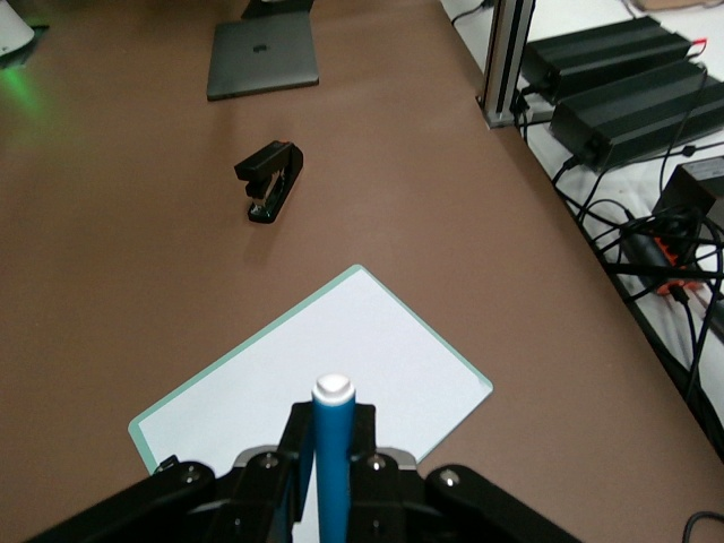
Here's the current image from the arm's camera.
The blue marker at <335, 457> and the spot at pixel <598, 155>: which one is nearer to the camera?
the blue marker at <335, 457>
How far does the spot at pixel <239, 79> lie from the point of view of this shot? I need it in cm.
around 83.3 centimeters
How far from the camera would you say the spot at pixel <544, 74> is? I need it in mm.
around 728 millimeters
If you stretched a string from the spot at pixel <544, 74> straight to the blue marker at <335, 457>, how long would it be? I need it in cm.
around 76.8 centimeters
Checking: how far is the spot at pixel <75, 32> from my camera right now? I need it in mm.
around 1050 millimeters
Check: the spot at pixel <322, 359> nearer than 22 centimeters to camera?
no
